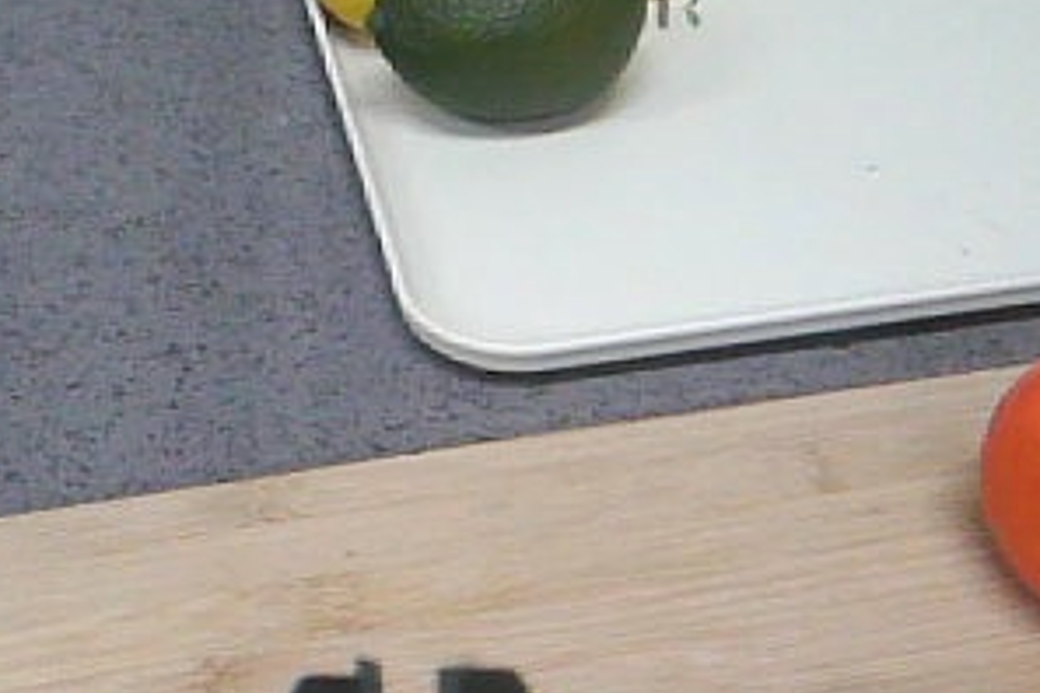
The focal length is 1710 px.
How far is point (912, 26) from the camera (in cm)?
60.2
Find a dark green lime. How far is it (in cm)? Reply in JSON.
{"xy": [509, 15], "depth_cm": 51.3}
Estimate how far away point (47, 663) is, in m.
0.37
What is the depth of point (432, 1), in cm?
51.8
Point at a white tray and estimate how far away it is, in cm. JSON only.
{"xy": [957, 85], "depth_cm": 57.1}
